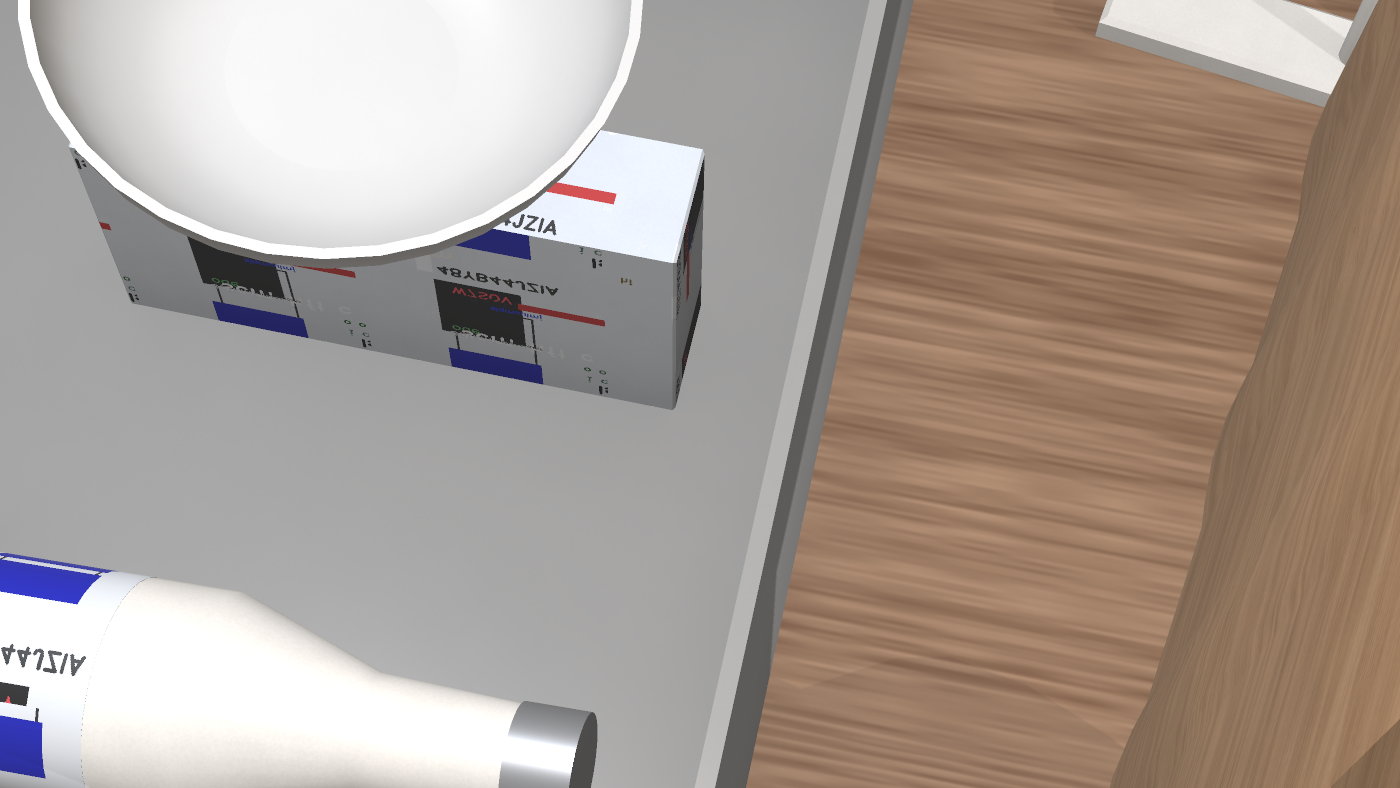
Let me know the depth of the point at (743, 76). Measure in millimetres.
The camera depth at the point at (743, 76) is 764 mm.
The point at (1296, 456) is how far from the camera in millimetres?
The z-distance from the camera to the point at (1296, 456) is 408 mm.
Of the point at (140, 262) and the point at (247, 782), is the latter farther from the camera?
No
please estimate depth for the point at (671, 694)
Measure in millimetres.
Measured from the camera, the point at (671, 694) is 677 mm away.
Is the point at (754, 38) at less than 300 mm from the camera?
No
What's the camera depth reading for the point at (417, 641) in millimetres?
Seen from the camera, the point at (417, 641) lies at a depth of 684 mm.
